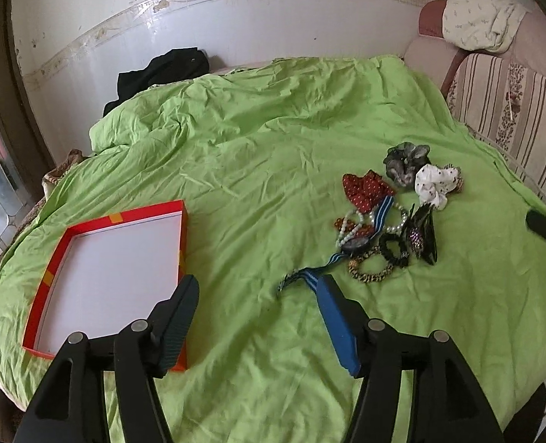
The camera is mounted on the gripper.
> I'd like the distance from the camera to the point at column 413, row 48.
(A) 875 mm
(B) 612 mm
(B) 612 mm
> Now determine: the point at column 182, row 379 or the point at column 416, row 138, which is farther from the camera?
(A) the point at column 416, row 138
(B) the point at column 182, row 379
(A) the point at column 416, row 138
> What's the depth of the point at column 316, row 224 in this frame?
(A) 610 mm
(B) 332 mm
(B) 332 mm
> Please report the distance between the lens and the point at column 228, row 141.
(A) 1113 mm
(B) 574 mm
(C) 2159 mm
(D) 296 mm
(B) 574 mm
